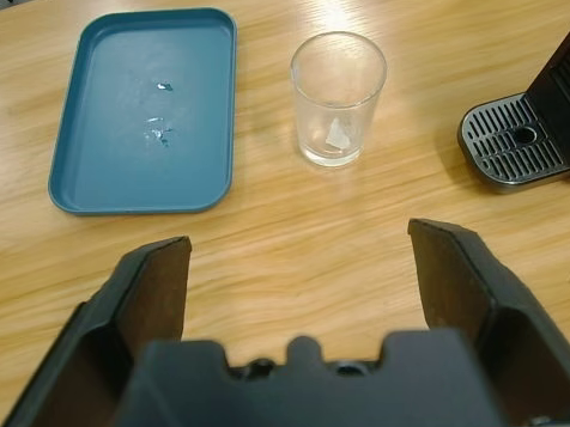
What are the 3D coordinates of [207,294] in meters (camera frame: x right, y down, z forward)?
(-0.066, 0.070, 0.300)

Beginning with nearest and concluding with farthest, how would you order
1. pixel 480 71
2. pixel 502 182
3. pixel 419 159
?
1. pixel 502 182
2. pixel 419 159
3. pixel 480 71

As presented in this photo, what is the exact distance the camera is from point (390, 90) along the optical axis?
0.377 meters

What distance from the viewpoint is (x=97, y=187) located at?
349 millimetres

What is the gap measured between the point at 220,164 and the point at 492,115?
0.251 m

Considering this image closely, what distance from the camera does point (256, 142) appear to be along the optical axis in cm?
36.1

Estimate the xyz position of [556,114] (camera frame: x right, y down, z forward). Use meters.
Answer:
(0.228, -0.083, 0.305)

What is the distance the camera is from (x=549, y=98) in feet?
1.013

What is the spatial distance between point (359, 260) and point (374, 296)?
0.034m

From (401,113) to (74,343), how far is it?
1.174 ft

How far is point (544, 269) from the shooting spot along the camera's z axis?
29.0cm

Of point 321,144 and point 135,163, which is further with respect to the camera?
point 135,163

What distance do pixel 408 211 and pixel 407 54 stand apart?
179 mm

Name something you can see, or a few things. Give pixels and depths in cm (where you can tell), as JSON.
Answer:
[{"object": "clear glass tumbler", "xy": [338, 97]}, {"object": "teal tray", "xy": [145, 110], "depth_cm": 38.2}]

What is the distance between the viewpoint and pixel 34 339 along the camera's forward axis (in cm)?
29.3

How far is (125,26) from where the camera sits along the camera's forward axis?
428 mm

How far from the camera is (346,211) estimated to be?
325mm

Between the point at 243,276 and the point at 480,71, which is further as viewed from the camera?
the point at 480,71
